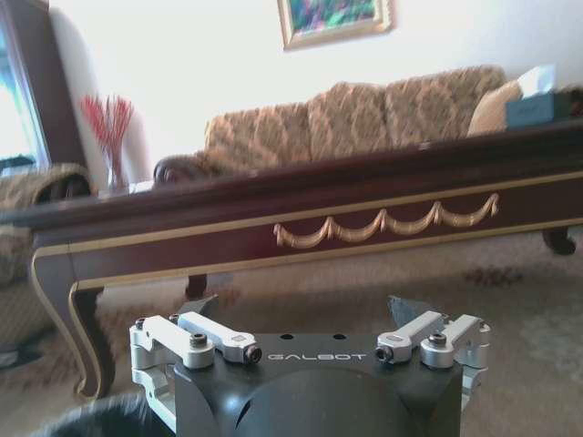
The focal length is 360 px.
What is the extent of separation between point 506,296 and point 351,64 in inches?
81.86

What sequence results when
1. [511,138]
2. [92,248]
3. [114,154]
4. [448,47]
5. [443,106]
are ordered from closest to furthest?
[511,138]
[92,248]
[443,106]
[448,47]
[114,154]

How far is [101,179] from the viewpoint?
299.3cm

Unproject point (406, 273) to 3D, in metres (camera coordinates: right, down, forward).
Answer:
(0.488, 0.215, 1.454)

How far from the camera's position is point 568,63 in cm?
243.7

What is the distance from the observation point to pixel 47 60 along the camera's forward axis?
2.70m

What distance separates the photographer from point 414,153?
672mm

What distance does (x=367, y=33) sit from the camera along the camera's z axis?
257.4cm

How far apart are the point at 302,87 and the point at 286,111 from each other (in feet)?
1.18

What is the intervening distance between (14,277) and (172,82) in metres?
2.05

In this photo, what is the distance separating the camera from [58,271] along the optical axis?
2.762ft

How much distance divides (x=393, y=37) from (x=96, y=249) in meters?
2.54

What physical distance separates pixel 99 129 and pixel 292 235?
99.53 inches

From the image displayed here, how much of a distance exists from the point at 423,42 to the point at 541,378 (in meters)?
2.47

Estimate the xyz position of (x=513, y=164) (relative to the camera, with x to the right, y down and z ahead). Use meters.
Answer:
(0.437, -0.110, 0.684)

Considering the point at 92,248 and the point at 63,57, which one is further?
the point at 63,57

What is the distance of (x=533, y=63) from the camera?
244.2 centimetres

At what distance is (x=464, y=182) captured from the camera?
0.70m

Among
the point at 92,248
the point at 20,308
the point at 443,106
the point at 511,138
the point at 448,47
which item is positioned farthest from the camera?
the point at 448,47

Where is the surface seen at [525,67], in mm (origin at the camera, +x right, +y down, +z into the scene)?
(1656, -1068, 2459)

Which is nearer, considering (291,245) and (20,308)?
(291,245)

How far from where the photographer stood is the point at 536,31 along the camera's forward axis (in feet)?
7.99

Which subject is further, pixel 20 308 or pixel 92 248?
pixel 20 308
